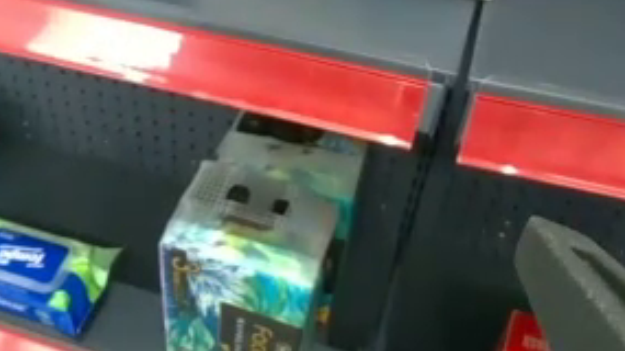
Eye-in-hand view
(1) For this image, determine the depth of the spot at 446,69. Tell me briefly.
Solution: Around 0.432 metres.
(2) For this image, determine the depth of the spot at 55,84. Tell me briefly.
Solution: Around 0.868 metres.
(3) For this image, determine the depth of the spot at 200,102. Tell me briefly.
Solution: Around 0.836 metres.
(4) For this image, determine the depth of the spot at 123,141. Tell me briefly.
Solution: Around 0.894 metres.
(5) For this image, determine the depth of the spot at 362,97. Tell me briefly.
Solution: Around 0.433 metres.
